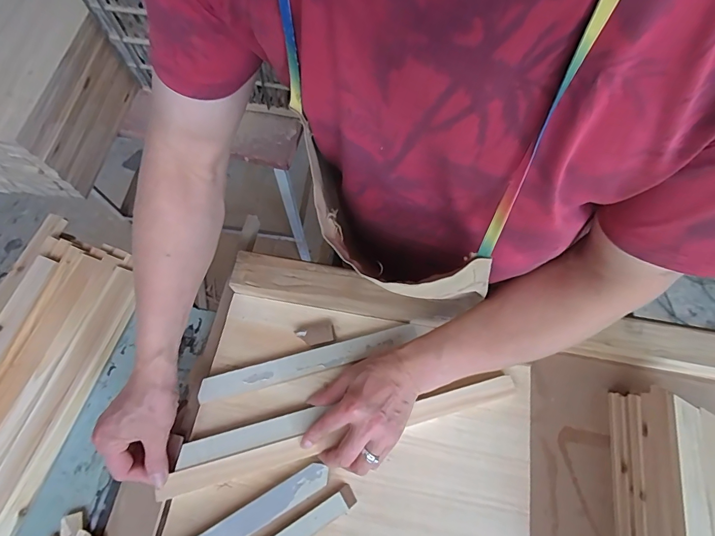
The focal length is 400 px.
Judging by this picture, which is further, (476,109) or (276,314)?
(276,314)

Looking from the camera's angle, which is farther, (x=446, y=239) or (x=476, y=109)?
(x=446, y=239)

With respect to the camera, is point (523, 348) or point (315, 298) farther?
point (315, 298)

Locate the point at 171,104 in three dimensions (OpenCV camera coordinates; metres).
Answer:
(-0.167, -0.146, 0.355)

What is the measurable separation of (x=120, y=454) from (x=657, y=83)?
562 millimetres

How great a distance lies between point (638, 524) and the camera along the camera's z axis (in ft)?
1.48

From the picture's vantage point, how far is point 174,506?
471mm

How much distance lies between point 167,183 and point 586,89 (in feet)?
1.25

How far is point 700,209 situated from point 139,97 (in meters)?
1.00

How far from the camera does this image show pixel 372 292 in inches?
21.52

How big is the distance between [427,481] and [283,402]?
0.672 feet

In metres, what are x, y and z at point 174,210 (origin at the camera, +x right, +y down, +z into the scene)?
(-0.196, -0.062, 0.425)

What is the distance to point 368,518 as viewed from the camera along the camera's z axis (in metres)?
0.47

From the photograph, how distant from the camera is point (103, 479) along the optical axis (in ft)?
1.70

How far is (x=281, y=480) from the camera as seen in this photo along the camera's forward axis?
0.48 metres

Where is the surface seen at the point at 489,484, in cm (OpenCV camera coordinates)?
(16.2, 26.5, 48.5)

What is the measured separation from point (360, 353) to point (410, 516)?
0.659 feet

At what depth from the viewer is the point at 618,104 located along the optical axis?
0.624ft

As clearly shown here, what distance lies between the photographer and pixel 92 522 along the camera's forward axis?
0.50 metres

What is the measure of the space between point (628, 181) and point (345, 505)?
43.7 centimetres

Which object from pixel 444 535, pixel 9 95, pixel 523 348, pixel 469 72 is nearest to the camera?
pixel 469 72

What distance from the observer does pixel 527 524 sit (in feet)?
1.55

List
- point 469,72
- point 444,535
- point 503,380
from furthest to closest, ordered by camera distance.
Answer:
point 503,380
point 444,535
point 469,72
